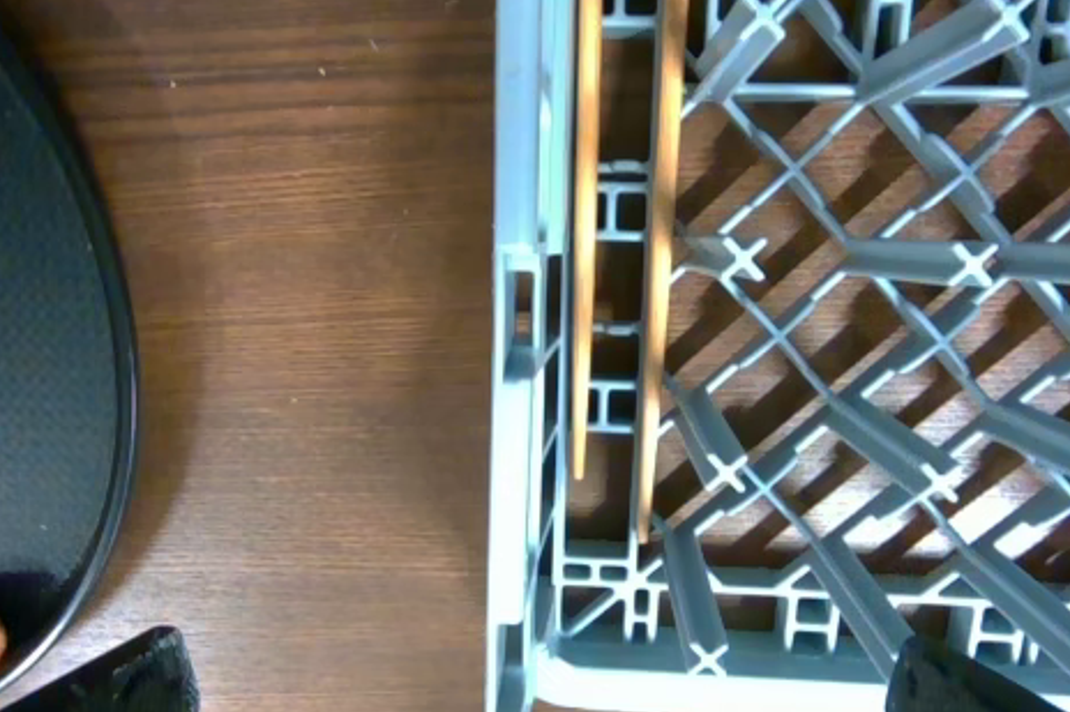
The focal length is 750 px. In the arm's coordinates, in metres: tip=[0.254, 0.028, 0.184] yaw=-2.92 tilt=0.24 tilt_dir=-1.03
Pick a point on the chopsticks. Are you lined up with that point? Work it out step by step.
Chopsticks: at (660, 215)
Spot straight below the gripper: (570, 402)
Gap right in the picture ~ 0.029 m
Gap up in the picture ~ 0.063 m
Picture right, in the arm's axes = (cos(yaw), sin(yaw)) = (cos(-2.92), sin(-2.92)) = (-0.976, -0.220)
Picture up, in the arm's axes = (-sin(yaw), cos(yaw)) = (0.220, -0.976)
Move = gap right * picture right + gap up * picture up = 0.029 * (-0.976, -0.220) + 0.063 * (0.220, -0.976) = (-0.014, -0.068) m
Target = tip + move = (0.254, 0.028) + (-0.014, -0.068) = (0.240, -0.040) m
Distance to move = sqrt((-0.014)**2 + (-0.068)**2) = 0.069 m
Lined up (within 0.02 m)? 0.069 >= 0.02, so no
